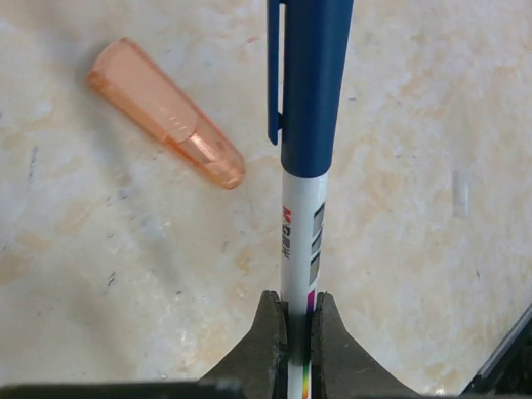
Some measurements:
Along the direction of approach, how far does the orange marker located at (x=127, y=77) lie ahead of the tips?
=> About 9.5 centimetres.
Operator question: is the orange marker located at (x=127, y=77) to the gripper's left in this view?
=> Yep
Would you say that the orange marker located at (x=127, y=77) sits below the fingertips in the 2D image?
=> Nope.
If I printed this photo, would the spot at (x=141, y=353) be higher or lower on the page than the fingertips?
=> Lower.
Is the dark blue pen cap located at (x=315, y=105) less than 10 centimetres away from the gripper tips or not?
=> Yep
